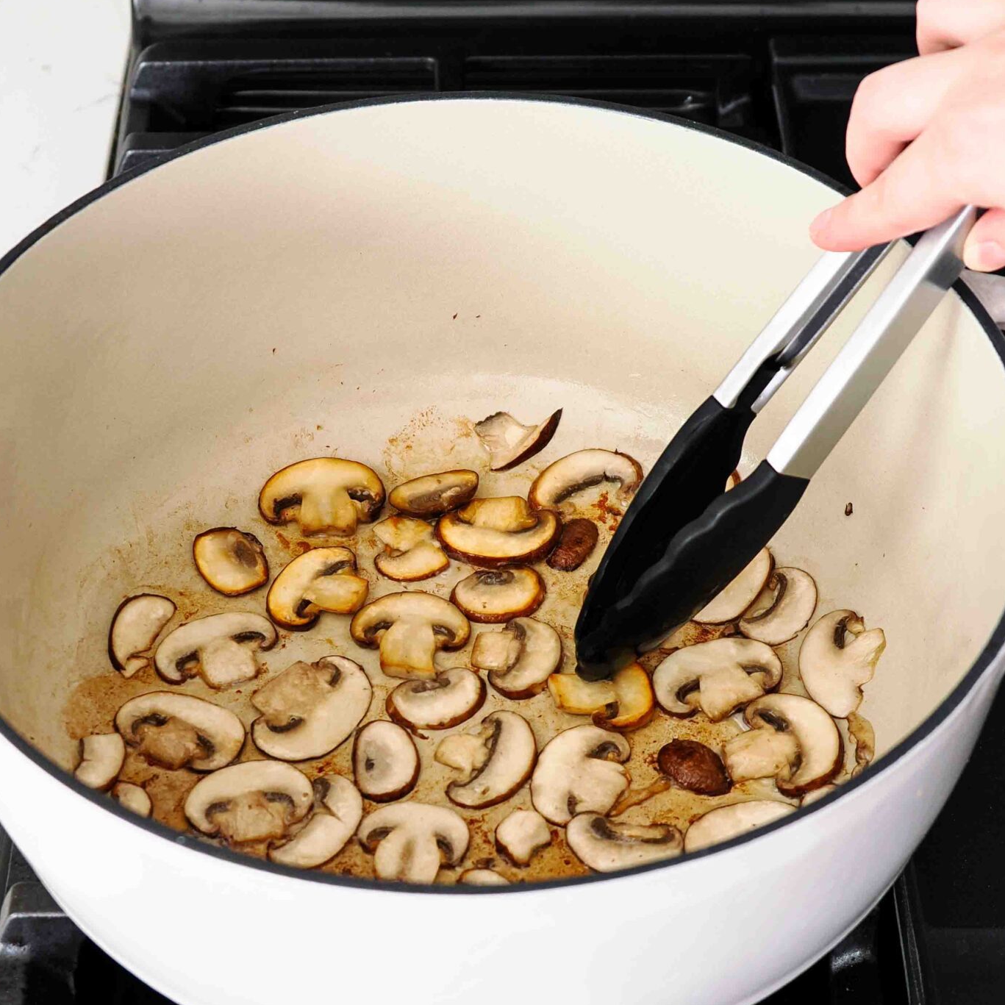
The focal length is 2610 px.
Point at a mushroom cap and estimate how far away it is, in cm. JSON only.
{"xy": [181, 730], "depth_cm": 73.2}
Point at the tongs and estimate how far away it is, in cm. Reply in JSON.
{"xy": [707, 450], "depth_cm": 71.5}
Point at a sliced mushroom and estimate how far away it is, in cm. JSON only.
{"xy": [251, 802], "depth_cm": 70.9}
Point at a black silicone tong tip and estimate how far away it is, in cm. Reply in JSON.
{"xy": [681, 567], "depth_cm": 69.6}
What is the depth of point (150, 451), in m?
0.807
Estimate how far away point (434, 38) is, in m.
0.883
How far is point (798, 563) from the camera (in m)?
0.788
